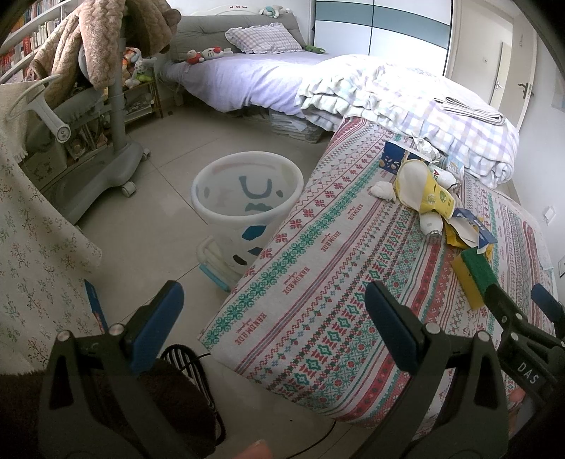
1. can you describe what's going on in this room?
It's a bedroom with a bed at the back covered in rumpled bedding and a few soft toys. In front there's a table with a patterned cloth and a pile of assorted items on it, with a tub on the tiled floor beside it. Dark gripper fingers with blue parts show at the bottom and right edges.
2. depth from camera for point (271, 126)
Roughly 42.6 in.
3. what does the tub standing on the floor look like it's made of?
It looks like it's made of translucent plastic.
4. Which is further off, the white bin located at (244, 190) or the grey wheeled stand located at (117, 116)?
Probably the grey wheeled stand.
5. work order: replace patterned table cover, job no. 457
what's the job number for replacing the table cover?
job no. 457
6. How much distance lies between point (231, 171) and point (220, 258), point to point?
That's roughly 7.2 in.
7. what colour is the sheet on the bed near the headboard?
light purple
